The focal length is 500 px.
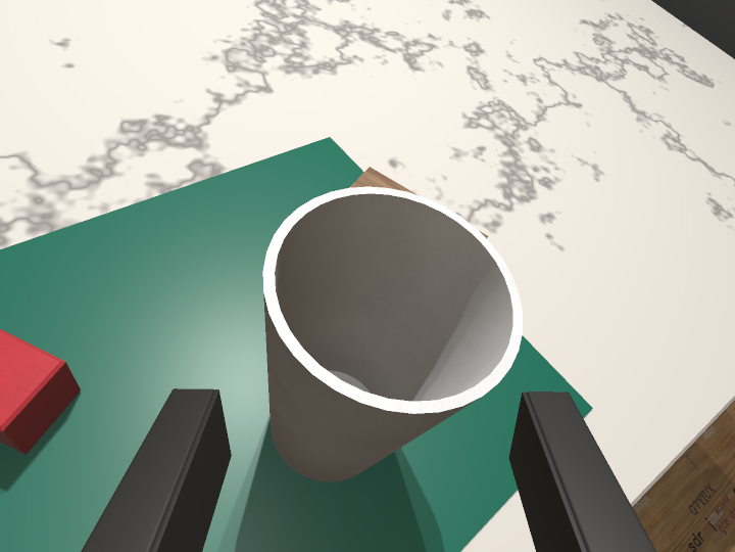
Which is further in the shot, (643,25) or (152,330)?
(643,25)

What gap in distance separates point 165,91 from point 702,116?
0.484m

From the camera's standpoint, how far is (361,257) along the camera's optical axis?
17.8cm

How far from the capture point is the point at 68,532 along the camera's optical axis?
178 millimetres

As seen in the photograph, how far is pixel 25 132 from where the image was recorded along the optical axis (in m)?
0.278

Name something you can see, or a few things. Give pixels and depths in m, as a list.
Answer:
- cup (379, 326): 0.205 m
- cube (31, 392): 0.175 m

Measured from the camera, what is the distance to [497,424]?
0.243 metres

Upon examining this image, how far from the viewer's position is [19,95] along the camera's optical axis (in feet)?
0.960

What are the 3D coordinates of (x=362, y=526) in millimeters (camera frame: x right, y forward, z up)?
(-2, 202, -101)

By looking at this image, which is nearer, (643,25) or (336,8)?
(336,8)

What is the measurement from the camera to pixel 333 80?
1.232 feet

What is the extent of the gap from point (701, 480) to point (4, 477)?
152.6 centimetres

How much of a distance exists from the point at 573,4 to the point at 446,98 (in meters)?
0.295

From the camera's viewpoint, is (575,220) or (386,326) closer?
(386,326)

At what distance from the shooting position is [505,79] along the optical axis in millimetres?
438

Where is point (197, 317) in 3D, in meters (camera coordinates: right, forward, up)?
(-0.080, 0.238, -0.020)

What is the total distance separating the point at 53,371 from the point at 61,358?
0.114 ft

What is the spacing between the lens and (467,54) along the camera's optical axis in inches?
17.57
